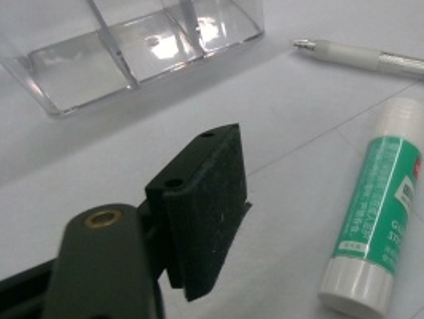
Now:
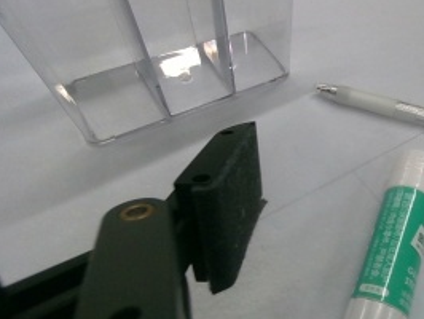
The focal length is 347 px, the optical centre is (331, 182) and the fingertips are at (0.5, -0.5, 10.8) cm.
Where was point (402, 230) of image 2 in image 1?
[386, 183]
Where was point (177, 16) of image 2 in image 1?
out of view
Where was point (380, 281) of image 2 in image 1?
[360, 237]
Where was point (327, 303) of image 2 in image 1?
[307, 267]
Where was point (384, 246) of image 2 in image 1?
[365, 200]
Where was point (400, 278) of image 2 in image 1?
[384, 233]
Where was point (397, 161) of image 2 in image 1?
[381, 112]
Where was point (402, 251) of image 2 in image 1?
[386, 205]
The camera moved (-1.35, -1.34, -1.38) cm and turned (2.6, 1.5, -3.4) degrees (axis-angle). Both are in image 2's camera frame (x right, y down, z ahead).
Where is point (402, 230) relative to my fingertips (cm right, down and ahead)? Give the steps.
In image 1: (386, 183)
Lens distortion: small
Without the rotation = (386, 183) rotated by (-2.6, -1.5, 3.4) degrees = (376, 202)
Parallax in y = 202 − 230 = -28 px
Pixels from centre = 202 − 182 = 20 px
Depth = (focal length × move down − pixels from centre × move ahead) / parallax = (347 × (-1.34) − 20 × (-1.38)) / (-28) = (-464.98 − (-27.6)) / (-28) = -437.38 / (-28) = 15.6 cm
Right of the camera = (x − centre x) × depth / focal length = (402 − 331) × 15.6 / 347 = 3.2 cm
Down from the camera = (y − centre y) × depth / focal length = (230 − 182) × 15.6 / 347 = 2.2 cm
From the fingertips = (right, down, depth) − fingertips = (3.2, 2.2, 15.6) − (0.5, -0.5, 10.8) = (2.7, 2.7, 4.8) cm
Would the fingertips close on that exact spot? no
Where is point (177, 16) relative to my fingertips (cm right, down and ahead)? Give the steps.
In image 1: out of view, so can't triangulate
Depth ≈ 17.5 cm
Right of the camera = (x − centre x) × depth / focal length = (177 − 331) × 17.5 / 347 = -7.8 cm
Down from the camera = (y − centre y) × depth / focal length = (16 − 182) × 17.5 / 347 = -8.4 cm
From the fingertips = (right, down, depth) − fingertips = (-7.8, -8.4, 17.5) − (0.5, -0.5, 10.8) = (-8.3, -7.9, 6.7) cm
Would the fingertips close on that exact spot? no
